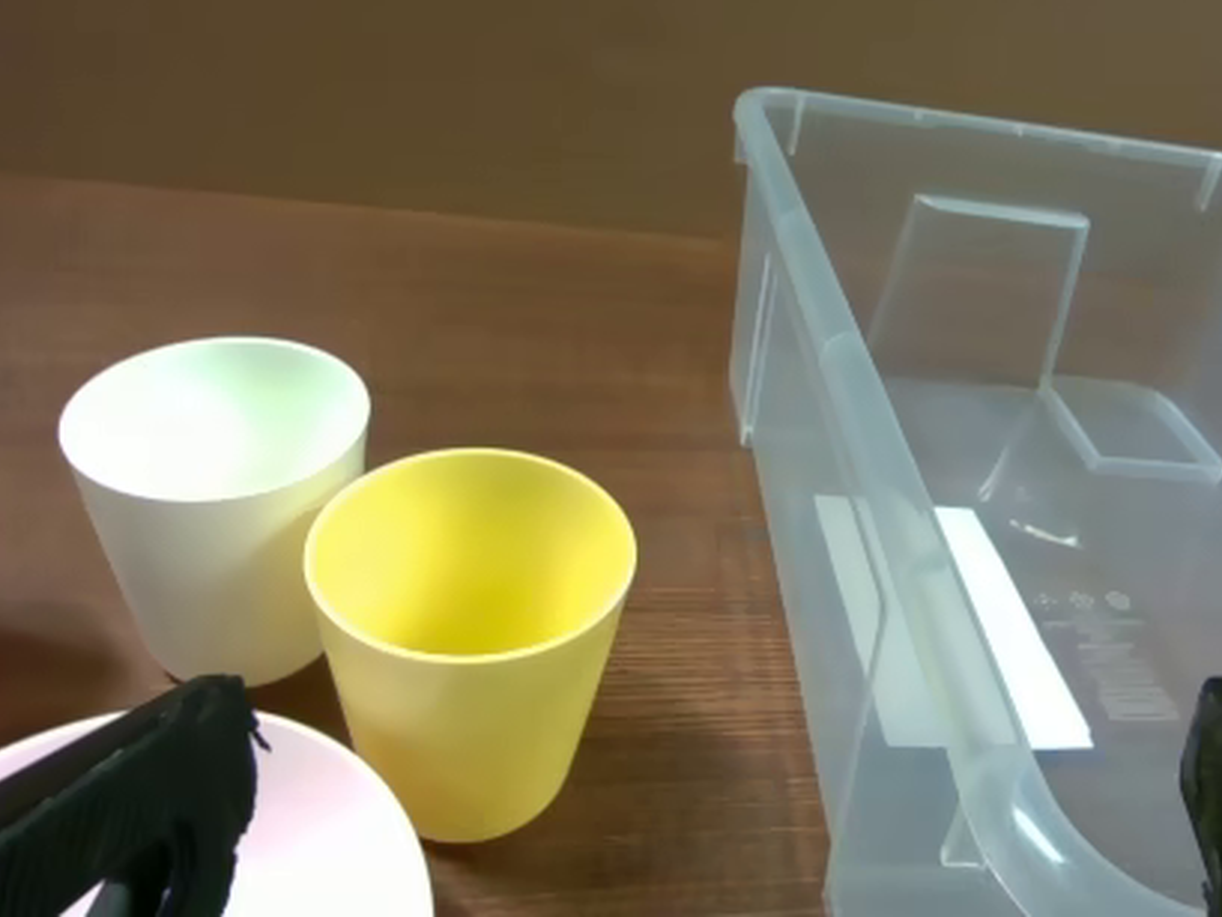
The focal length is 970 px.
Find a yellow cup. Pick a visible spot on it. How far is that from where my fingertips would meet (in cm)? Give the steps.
Where the fingertips would meet: at (718, 724), depth ≈ 9.5 cm
Yellow cup: at (473, 545), depth ≈ 26.7 cm
Forward = object depth − fingertip depth = 26.7 − 9.5 = 17.2 cm
Right of the fingertips ≈ -6.9 cm
Down from the fingertips ≈ 1.1 cm
Distance = √(forward² + right² + down²) = √(17.2² + (-6.9)² + 1.1²) = 18.6 cm
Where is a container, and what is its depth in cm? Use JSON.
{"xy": [1124, 392], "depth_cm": 51.9}
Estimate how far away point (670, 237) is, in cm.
61.5
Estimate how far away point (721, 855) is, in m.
0.264
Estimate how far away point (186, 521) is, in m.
0.230
